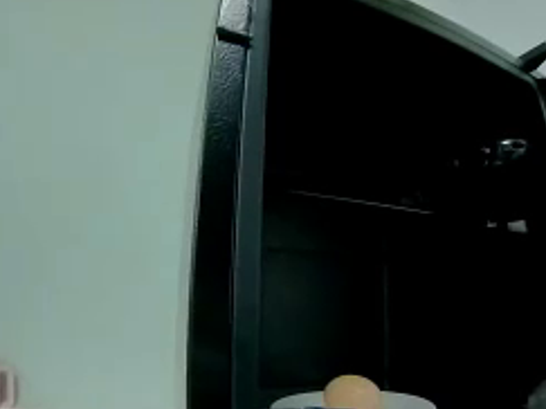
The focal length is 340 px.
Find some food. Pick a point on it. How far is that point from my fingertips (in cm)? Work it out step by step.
Where the fingertips would meet: pixel (328, 402), depth ≈ 11.0 cm
Food: pixel (351, 392), depth ≈ 29.2 cm
Forward = object depth - fingertip depth = 29.2 - 11.0 = 18.2 cm
Right of the fingertips ≈ 3.4 cm
Down from the fingertips ≈ 7.9 cm
Total distance = √(forward² + right² + down²) = √(18.2² + 3.4² + 7.9²) = 20.1 cm
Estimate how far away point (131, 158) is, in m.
0.875
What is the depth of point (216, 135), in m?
0.169
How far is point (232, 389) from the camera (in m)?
0.156
